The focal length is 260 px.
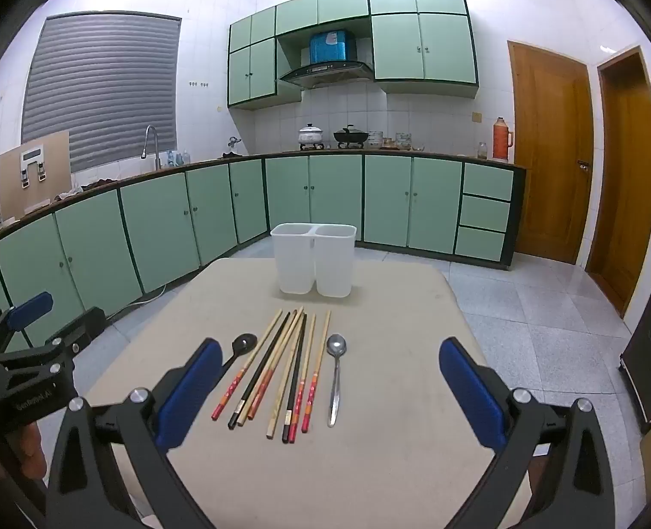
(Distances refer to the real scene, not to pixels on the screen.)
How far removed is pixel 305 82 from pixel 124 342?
8.246ft

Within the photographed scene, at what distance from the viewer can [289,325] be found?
417mm

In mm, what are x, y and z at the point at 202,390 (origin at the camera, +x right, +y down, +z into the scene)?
(-47, 47, 83)

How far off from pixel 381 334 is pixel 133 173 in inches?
85.69

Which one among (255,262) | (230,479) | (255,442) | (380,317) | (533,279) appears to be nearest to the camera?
(230,479)

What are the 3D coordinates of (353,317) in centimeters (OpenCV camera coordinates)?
(4.8, 9.0, 43.9)

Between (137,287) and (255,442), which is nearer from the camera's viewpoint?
(255,442)

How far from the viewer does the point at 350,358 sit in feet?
1.15

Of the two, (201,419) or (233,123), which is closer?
(201,419)

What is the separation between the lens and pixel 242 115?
2.52 meters

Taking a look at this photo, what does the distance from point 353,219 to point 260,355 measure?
1.84 metres

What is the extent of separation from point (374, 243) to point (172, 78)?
7.789ft

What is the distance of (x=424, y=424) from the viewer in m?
0.24

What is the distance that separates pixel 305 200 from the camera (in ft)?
7.28

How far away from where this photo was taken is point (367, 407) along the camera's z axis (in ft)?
0.89

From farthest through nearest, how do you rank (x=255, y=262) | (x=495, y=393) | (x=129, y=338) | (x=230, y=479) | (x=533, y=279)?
(x=533, y=279)
(x=129, y=338)
(x=255, y=262)
(x=230, y=479)
(x=495, y=393)

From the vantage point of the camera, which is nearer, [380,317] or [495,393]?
[495,393]

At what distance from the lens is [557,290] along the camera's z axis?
1360mm

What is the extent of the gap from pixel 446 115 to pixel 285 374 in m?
2.41

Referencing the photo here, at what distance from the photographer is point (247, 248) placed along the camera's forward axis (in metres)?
2.25

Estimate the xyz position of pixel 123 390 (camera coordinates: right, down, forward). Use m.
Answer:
(-0.292, 0.179, 0.261)

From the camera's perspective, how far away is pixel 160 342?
0.37 meters

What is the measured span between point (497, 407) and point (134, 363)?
1.493ft
